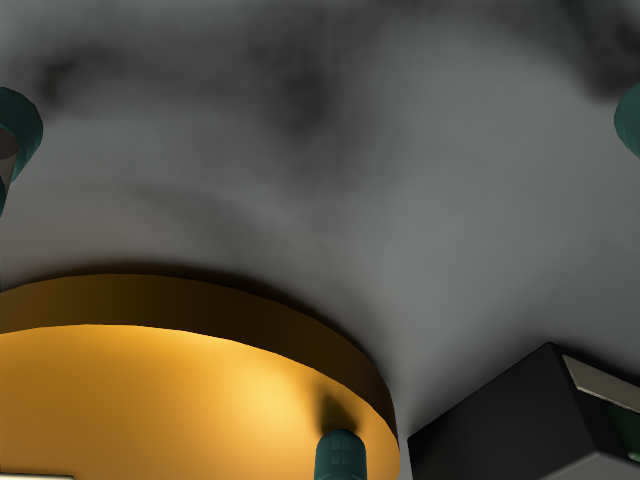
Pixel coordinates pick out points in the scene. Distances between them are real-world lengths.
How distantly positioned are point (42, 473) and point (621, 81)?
29.0 cm

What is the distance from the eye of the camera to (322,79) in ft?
0.488

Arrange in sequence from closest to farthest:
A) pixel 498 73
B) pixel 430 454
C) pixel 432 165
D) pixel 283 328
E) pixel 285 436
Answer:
pixel 498 73, pixel 432 165, pixel 283 328, pixel 285 436, pixel 430 454

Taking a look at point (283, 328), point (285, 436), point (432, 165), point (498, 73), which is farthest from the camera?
point (285, 436)

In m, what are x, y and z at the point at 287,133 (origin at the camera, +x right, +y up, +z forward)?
(-0.011, 0.035, 0.160)

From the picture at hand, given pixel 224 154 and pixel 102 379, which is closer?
pixel 224 154

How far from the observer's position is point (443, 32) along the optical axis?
0.459 ft

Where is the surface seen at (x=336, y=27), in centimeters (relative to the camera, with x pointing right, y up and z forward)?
(0.5, 6.0, 13.9)

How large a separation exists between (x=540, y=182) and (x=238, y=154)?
0.346ft

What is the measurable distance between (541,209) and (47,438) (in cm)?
22.5

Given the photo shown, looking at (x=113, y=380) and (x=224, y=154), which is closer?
(x=224, y=154)

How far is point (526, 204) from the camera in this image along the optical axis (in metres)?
0.180

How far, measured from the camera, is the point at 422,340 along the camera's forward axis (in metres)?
0.233

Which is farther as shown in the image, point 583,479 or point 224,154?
point 583,479

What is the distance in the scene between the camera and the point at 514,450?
8.85 inches

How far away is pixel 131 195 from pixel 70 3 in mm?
64

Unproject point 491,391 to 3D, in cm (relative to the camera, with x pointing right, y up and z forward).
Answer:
(8.7, -7.7, 25.0)

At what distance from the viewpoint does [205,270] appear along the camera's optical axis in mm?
201

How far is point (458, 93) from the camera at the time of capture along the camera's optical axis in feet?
0.499

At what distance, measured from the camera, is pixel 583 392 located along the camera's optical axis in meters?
0.216

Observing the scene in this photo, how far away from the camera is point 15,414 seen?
0.203 meters

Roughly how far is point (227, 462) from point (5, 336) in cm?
11.2

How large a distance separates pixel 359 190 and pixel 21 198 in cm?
12.1
